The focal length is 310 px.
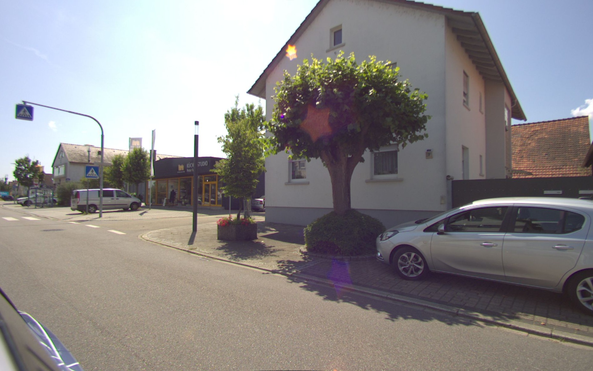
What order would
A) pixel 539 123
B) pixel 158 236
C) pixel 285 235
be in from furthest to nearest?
1. pixel 539 123
2. pixel 158 236
3. pixel 285 235

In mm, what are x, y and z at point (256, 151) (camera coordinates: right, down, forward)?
(-1250, -1104, 10771)

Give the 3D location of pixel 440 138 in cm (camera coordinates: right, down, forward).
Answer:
(469, -139, 972)

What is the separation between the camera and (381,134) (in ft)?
26.8

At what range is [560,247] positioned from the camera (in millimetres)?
4134

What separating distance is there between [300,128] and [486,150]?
11.0 metres

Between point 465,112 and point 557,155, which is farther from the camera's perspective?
point 557,155

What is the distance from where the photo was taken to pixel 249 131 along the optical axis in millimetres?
10429

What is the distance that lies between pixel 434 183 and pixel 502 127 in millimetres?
7217

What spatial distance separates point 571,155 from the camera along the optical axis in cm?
2344

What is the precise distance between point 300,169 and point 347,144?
6.48 metres

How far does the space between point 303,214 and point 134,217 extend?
47.3 feet

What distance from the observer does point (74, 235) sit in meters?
11.9

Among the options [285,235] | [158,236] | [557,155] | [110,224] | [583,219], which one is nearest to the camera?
[583,219]

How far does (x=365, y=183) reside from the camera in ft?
37.1

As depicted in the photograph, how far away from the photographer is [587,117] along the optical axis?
24764 millimetres

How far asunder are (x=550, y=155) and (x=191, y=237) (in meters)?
27.7

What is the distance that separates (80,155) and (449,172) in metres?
69.1

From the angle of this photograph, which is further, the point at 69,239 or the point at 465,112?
the point at 465,112

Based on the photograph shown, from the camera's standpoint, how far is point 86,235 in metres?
11.9

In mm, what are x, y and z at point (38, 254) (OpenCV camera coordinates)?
(-6497, 1740, 7905)

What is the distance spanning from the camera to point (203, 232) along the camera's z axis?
12.8m

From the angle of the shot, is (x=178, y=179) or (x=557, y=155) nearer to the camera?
(x=557, y=155)
